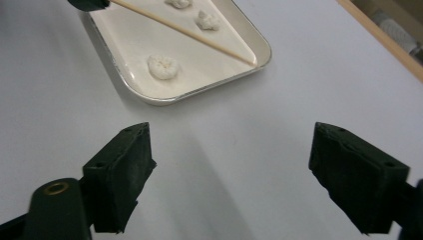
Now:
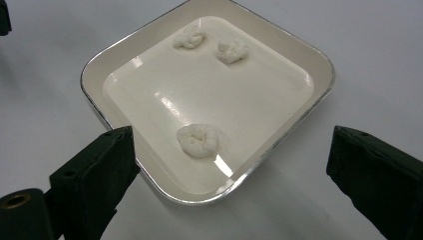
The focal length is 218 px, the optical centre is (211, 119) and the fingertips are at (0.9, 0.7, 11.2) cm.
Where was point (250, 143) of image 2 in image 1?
[199, 83]
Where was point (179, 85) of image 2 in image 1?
[160, 29]
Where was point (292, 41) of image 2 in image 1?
[253, 32]
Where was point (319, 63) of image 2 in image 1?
[264, 50]
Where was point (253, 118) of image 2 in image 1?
[207, 69]
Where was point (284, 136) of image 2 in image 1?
[224, 80]
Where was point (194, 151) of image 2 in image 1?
[157, 72]
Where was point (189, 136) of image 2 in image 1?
[157, 61]
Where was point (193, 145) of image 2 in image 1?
[158, 67]
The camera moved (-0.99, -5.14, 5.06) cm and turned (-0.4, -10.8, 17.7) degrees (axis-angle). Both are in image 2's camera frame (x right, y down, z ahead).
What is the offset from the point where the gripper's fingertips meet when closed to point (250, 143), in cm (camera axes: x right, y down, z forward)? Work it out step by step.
Match in image 1: (199, 83)
Lens distortion: small
Corrected for the turn = (199, 83) rotated by (0.4, 10.8, -17.7) degrees = (229, 80)
Shift in y = 80 - 143 = -63 px
Pixels from centre = 80 - 119 = -39 px
Depth = (focal length × move down - pixels from centre × move ahead) / shift = (218 × (-5.14) - (-39) × 5.06) / (-63) = (-1120.52 - (-197.34)) / (-63) = -923.18 / (-63) = 14.7 cm
Right of the camera = (x - centre x) × depth / focal length = (250 - 211) × 14.7 / 218 = 2.6 cm
Down from the camera = (y - centre y) × depth / focal length = (143 - 119) × 14.7 / 218 = 1.6 cm
From the fingertips = (right, down, depth) - fingertips = (2.6, 1.6, 14.7) - (0.9, 0.7, 11.2) = (1.7, 0.9, 3.5) cm
Between the fingers? no
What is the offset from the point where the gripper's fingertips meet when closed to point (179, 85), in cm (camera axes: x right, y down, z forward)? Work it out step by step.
Match in image 1: (160, 29)
Lens distortion: small
Corrected for the turn = (160, 29) rotated by (0.4, 10.8, -17.7) degrees = (177, 43)
Shift in y = 43 - 85 = -42 px
Pixels from centre = 43 - 119 = -76 px
Depth = (focal length × move down - pixels from centre × move ahead) / shift = (218 × (-5.14) - (-76) × 5.06) / (-42) = (-1120.52 - (-384.56)) / (-42) = -735.96 / (-42) = 17.5 cm
Right of the camera = (x - centre x) × depth / focal length = (179 - 211) × 17.5 / 218 = -2.6 cm
Down from the camera = (y - centre y) × depth / focal length = (85 - 119) × 17.5 / 218 = -2.7 cm
From the fingertips = (right, down, depth) - fingertips = (-2.6, -2.7, 17.5) - (0.9, 0.7, 11.2) = (-3.5, -3.4, 6.3) cm
Between the fingers? no
